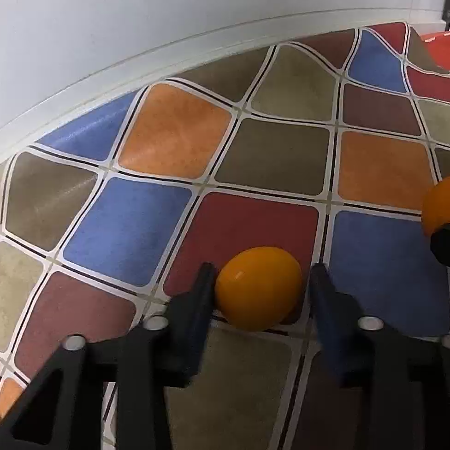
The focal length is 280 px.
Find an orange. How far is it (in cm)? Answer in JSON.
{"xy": [259, 285], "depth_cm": 10.0}
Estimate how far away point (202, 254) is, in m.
0.141
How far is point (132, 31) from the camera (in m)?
0.165
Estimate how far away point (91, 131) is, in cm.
16.3
